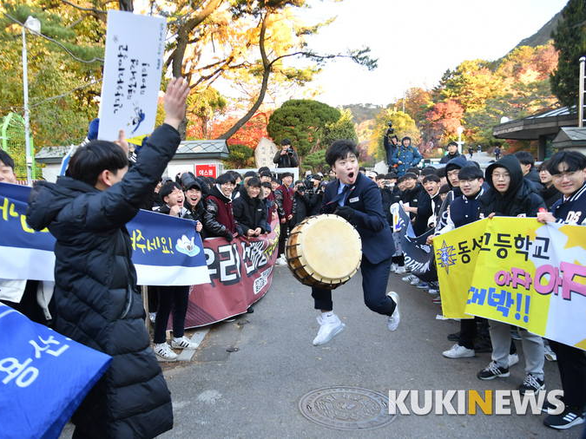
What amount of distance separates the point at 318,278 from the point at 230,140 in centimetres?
2576

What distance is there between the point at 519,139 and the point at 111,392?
1001 inches

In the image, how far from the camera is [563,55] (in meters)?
20.1

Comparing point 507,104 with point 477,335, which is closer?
point 477,335

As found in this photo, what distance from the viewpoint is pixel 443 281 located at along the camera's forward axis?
5.02 metres

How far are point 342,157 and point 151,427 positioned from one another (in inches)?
106

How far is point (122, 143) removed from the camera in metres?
2.54

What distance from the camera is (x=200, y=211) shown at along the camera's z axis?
572cm

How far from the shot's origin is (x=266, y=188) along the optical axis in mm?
8468

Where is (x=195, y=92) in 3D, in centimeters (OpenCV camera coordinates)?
(-525, -688, 2307)

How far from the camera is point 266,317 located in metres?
6.39

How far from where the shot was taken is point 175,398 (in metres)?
3.95

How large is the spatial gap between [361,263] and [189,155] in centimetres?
901

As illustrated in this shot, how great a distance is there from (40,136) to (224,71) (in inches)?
499

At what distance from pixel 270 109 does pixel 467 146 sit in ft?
74.3

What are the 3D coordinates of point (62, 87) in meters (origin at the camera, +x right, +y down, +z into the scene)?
(-6.57, -3.76, 12.13)

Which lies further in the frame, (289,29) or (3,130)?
(289,29)

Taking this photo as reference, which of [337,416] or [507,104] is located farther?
[507,104]

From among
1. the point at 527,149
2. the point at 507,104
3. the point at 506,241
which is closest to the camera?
the point at 506,241

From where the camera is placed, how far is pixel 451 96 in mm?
42390

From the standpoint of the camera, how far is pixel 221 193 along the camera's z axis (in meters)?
6.38

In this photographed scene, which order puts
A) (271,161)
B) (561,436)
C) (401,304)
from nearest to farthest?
(561,436) < (401,304) < (271,161)

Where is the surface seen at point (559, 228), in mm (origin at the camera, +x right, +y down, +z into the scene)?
(2270, 78, 3639)
